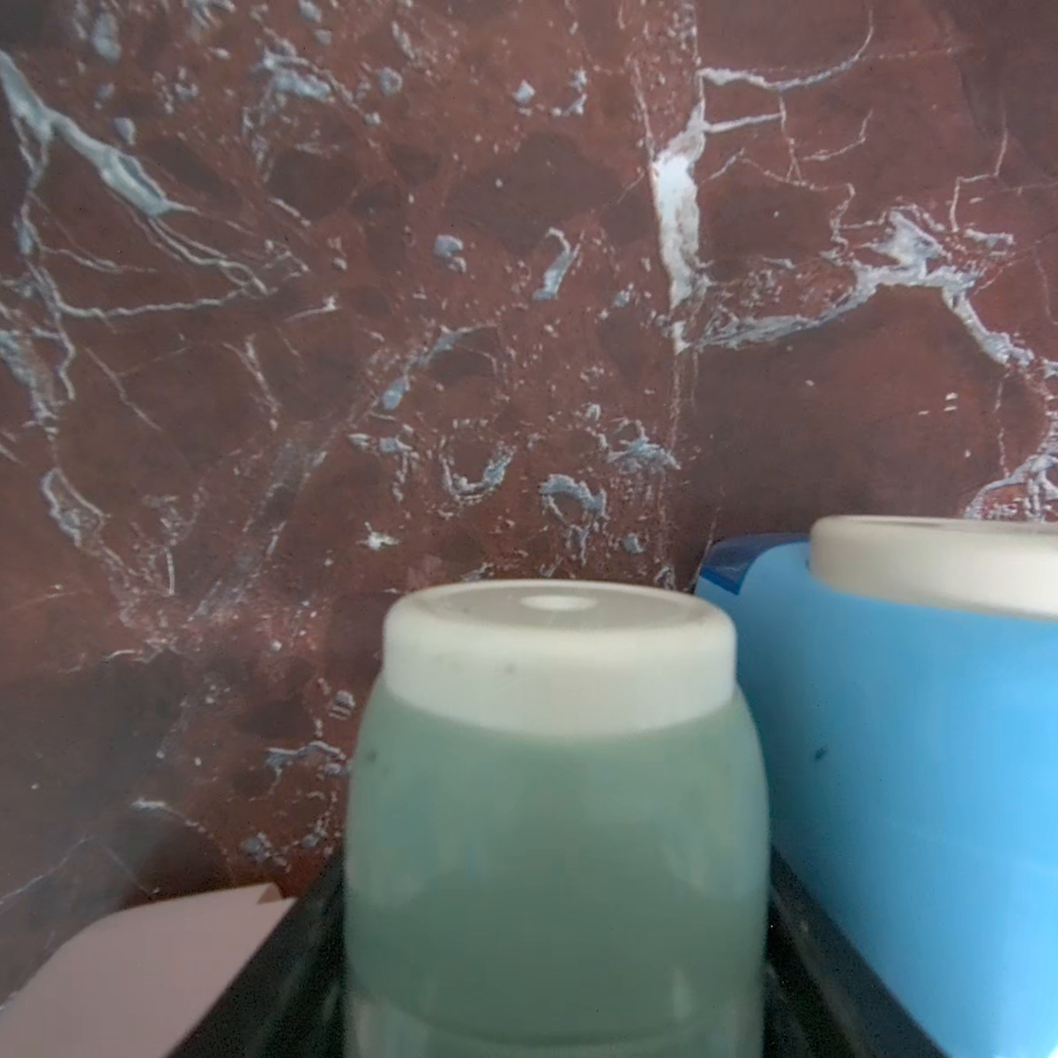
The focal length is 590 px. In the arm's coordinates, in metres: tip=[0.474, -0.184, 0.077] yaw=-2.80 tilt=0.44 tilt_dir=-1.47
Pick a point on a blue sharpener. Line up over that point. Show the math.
Blue sharpener: at (988, 778)
Spot straight below the gripper: (526, 728)
Offset right in the picture ≈ 0.051 m
Offset up in the picture ≈ 0.022 m (measured parallel to the ground, though from here the point appears below the landing spot)
Picture right, in the arm's axes = (cos(yaw), sin(yaw)) = (cos(-2.80), sin(-2.80)) = (-0.942, -0.335)
Picture up, in the arm's axes = (-sin(yaw), cos(yaw)) = (0.335, -0.942)
Move = offset right × picture right + offset up × picture up = 0.051 × (-0.942, -0.335) + 0.022 × (0.335, -0.942) = (-0.041, -0.038) m
Goal = tip + move = (0.474, -0.184) + (-0.041, -0.038) = (0.433, -0.222) m
Distance to move = √((-0.041)² + (-0.038)²) = 0.056 m
Already lined up (within 0.02 m)? 0.056 ≥ 0.02, so no
